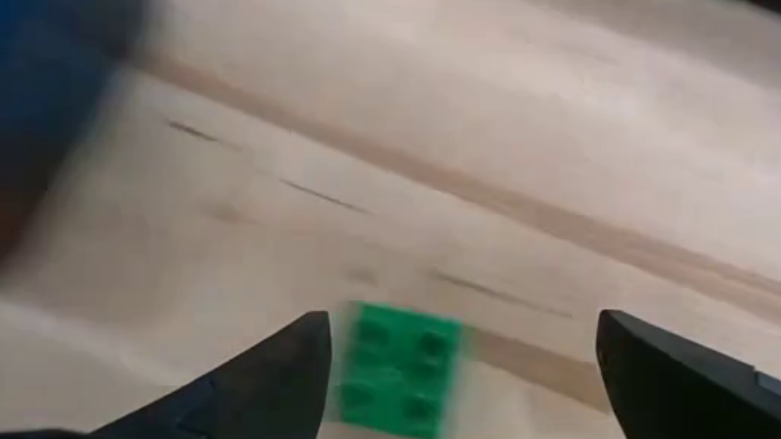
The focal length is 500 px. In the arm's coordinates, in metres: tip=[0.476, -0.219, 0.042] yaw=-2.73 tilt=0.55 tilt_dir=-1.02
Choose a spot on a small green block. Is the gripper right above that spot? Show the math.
Small green block: at (400, 369)
Where the gripper would land: (468, 333)
Gap right in the picture ~ -0.018 m
Gap up in the picture ~ -0.009 m
Picture right, in the arm's axes = (cos(yaw), sin(yaw)) = (cos(-2.73), sin(-2.73)) = (-0.916, -0.400)
Picture up, in the arm's axes = (-sin(yaw), cos(yaw)) = (0.400, -0.916)
Move = gap right * picture right + gap up * picture up = -0.018 * (-0.916, -0.400) + (-0.009) * (0.400, -0.916) = (0.013, 0.015) m
Goal = tip + move = (0.476, -0.219) + (0.013, 0.015) = (0.489, -0.204) m
Distance to move = sqrt(0.013**2 + 0.015**2) = 0.01985 m
Lined up (within 0.02 m)? 0.01985 < 0.02, so yes
